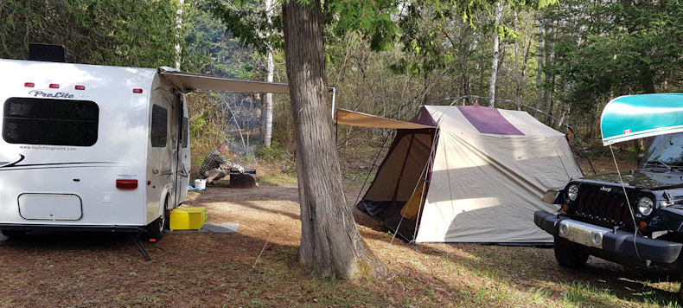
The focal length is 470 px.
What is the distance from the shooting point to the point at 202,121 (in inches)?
658

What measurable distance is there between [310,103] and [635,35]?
14.9 meters

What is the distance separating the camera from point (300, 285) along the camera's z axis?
4.77 metres

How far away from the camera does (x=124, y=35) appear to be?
917 cm

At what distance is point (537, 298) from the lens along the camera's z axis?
4777mm

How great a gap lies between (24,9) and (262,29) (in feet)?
13.1

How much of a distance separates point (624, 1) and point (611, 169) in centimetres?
614

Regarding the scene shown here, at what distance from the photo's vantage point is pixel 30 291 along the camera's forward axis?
434 centimetres

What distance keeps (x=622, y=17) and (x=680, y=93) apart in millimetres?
14195

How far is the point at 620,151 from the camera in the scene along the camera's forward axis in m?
20.5

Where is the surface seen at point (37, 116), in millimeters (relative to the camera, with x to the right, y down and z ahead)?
(-3585, -444, 5590)

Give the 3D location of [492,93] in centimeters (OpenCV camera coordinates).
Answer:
(569, -227, 1788)

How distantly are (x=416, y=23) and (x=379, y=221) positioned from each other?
370 centimetres

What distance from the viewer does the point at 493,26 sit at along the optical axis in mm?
7195

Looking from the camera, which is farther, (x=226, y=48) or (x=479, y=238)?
(x=226, y=48)

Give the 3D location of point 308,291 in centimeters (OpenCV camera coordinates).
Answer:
(-33, 134, 463)

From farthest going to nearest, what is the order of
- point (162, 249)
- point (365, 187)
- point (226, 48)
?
point (226, 48), point (365, 187), point (162, 249)

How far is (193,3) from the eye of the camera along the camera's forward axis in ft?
64.4

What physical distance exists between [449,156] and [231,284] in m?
4.00

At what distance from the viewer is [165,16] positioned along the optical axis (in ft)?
32.9

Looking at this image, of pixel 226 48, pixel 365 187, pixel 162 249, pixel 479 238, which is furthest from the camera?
pixel 226 48

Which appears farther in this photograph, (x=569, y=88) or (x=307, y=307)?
(x=569, y=88)

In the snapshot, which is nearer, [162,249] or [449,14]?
[162,249]
